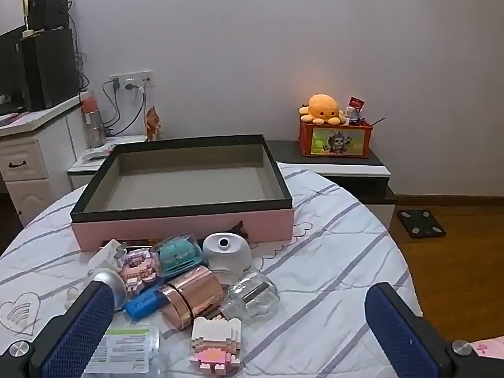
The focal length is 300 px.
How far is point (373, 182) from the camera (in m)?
1.27
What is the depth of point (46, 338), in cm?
6.7
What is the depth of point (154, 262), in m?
0.31
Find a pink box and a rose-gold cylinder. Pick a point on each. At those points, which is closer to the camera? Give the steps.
Pink box: at (201, 186), depth ≈ 50.0 cm
Rose-gold cylinder: at (195, 291), depth ≈ 26.8 cm
Comparison: 26.8 < 50.0
Closer to the camera: rose-gold cylinder
